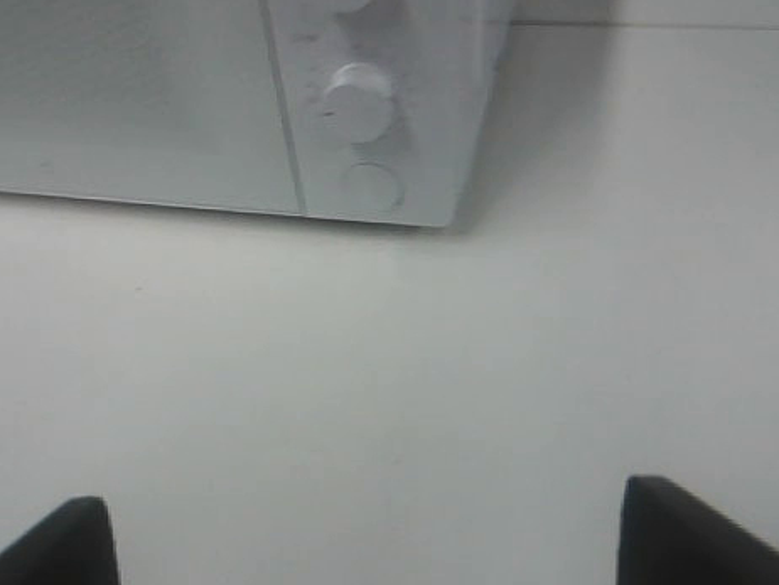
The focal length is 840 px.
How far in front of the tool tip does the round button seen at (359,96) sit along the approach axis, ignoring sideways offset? 32.5cm forward.
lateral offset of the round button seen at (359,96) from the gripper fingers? Should be 1.1cm right.
